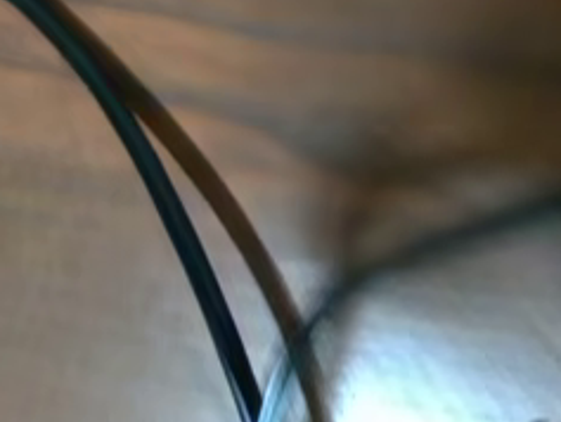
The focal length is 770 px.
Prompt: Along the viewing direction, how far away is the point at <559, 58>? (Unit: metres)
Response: 0.12 metres

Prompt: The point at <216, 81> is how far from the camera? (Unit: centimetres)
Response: 14 centimetres

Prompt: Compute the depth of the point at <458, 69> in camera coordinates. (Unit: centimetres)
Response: 12 centimetres

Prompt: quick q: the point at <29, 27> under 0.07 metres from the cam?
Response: no

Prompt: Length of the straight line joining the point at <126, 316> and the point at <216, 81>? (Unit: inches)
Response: 2 inches

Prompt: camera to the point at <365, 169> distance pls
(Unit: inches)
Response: 5 inches

